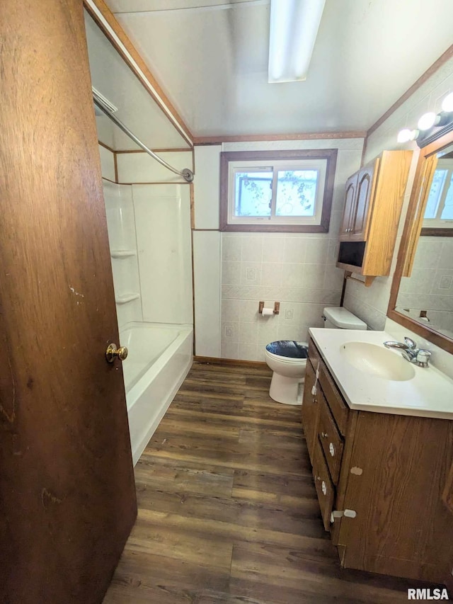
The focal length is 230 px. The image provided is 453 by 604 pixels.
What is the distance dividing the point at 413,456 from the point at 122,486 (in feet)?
3.92

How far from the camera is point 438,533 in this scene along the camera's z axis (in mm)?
904

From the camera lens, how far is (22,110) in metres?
0.51

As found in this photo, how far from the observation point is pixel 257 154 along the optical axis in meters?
2.19

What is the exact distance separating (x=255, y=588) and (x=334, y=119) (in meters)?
2.91

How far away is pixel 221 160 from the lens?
2248 mm

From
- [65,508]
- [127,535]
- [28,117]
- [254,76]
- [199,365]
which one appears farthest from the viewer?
[199,365]

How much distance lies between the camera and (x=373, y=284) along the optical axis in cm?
176

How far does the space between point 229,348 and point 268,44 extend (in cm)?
239

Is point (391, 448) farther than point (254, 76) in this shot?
No

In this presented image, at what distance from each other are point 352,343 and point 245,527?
1135 mm

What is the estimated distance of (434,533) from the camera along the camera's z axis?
0.91 meters

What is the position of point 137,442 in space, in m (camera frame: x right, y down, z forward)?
(-0.59, 0.93, 1.52)

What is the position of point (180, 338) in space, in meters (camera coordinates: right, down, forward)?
(-0.49, 0.39, 2.42)

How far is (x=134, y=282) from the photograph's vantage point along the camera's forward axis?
2.65 m

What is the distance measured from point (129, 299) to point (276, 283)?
5.31 feet

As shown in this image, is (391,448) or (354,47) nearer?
(391,448)

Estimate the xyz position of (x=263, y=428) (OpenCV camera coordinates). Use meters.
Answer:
(0.29, 0.98, 1.78)

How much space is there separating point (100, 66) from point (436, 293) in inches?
83.6

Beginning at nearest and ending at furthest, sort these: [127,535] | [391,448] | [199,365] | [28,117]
[28,117] → [391,448] → [127,535] → [199,365]

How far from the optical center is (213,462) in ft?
4.92

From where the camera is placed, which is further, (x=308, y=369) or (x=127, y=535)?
(x=308, y=369)

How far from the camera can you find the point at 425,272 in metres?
1.26
